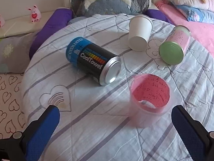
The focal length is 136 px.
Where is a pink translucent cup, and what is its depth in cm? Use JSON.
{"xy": [148, 100], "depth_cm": 21.5}
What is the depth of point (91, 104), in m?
0.238
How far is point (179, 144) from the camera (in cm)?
18.1
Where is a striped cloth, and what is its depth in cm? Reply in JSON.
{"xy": [96, 138], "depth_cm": 19.2}
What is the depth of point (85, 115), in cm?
22.1
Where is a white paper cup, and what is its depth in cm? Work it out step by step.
Pixel: (139, 33)
Opposite edges: (128, 30), (150, 35)
Apparent size = sqrt((150 - 128)^2 + (35 - 30)^2) = 23 px
True size ≈ 6.1 cm
Depth = focal length * true size / apparent size = 136 * 6.1 / 23 = 36.1 cm
